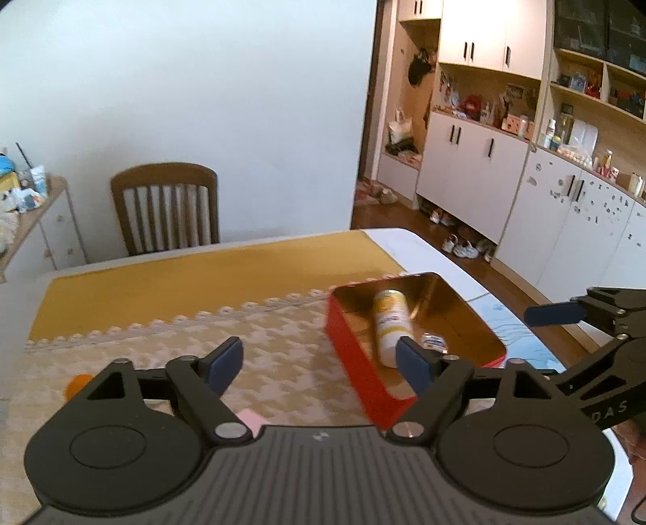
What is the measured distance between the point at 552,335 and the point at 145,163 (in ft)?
7.693

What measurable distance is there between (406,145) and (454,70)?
102.3 cm

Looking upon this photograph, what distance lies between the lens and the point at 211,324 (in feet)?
1.321

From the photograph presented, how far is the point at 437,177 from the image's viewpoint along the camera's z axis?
93.58 inches

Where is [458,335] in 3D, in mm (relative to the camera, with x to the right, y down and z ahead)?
(206, 98, 409)

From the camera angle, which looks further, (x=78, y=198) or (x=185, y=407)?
(x=78, y=198)

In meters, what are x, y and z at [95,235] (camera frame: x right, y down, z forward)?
(-0.933, -0.140, 0.997)

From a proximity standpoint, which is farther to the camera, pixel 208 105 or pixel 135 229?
pixel 135 229

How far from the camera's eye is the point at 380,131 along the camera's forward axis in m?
2.862

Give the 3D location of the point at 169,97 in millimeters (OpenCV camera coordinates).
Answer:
(-546, -624, 869)

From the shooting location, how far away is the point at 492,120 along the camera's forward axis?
1990mm

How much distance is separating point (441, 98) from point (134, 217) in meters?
2.506

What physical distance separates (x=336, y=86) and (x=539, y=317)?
1228 mm

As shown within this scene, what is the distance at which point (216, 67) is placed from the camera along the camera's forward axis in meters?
0.879

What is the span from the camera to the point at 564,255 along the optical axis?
4.797 ft

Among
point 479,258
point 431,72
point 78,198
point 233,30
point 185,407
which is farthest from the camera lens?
point 431,72

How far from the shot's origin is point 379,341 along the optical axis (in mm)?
354

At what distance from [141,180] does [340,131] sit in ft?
2.807

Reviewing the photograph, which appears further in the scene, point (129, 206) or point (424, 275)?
point (129, 206)

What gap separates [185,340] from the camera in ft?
1.218

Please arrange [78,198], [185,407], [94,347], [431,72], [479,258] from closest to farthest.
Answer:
[185,407] < [94,347] < [78,198] < [479,258] < [431,72]

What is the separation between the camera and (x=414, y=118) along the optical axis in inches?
108.90

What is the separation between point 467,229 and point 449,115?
0.964 metres
